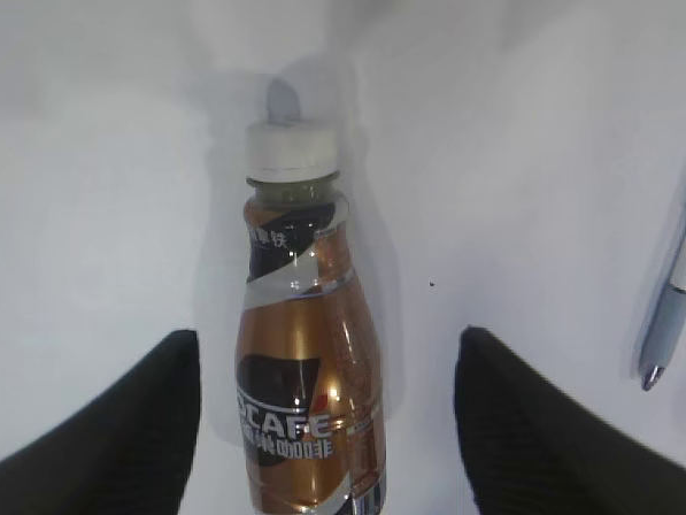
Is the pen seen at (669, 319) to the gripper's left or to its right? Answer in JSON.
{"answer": "right"}
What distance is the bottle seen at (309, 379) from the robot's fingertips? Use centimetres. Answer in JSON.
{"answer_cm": 8}
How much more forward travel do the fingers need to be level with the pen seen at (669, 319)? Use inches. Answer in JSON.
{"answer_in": 5}
